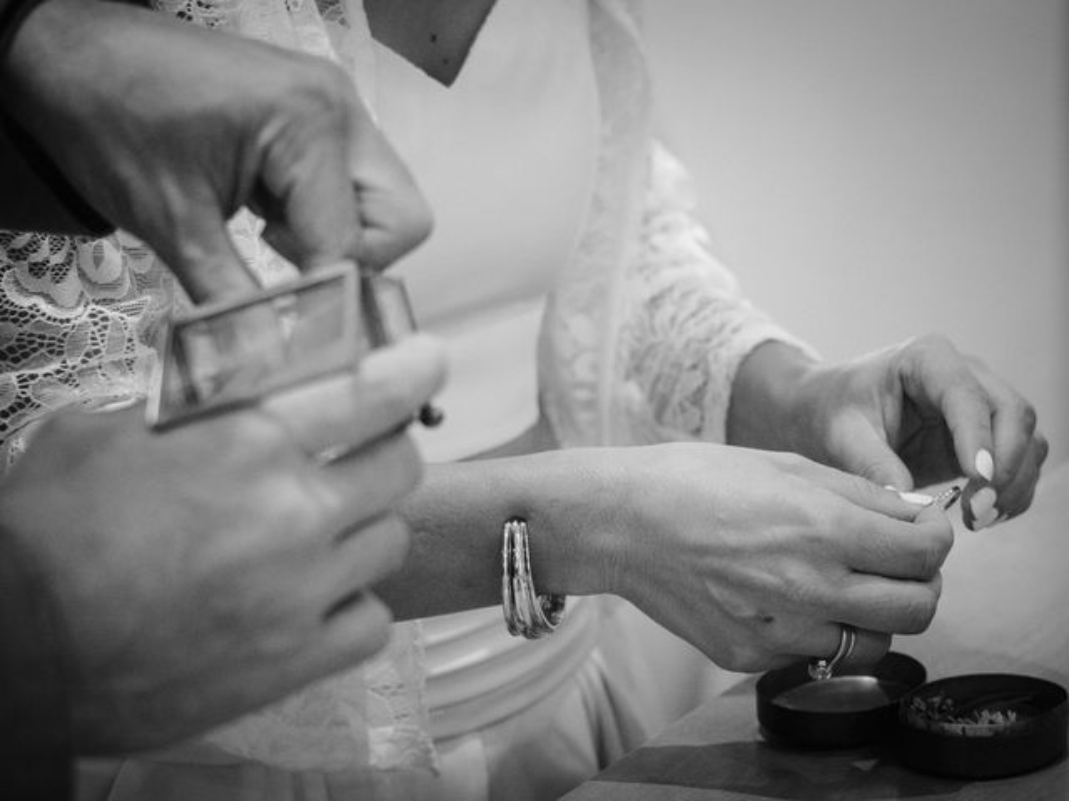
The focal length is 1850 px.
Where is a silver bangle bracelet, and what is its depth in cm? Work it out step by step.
Position in the image: (521, 588)
Opposite edges: (506, 521), (537, 638)
Apparent size = √((537 − 506)² + (638 − 521)²) = 121 px
Real size ≈ 5.7 cm
Distance = focal length × real size ÷ apparent size = 1850 × 5.7 ÷ 121 = 87.1 cm
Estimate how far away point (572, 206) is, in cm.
111.4
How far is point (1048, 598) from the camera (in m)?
1.077
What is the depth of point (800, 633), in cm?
86.0
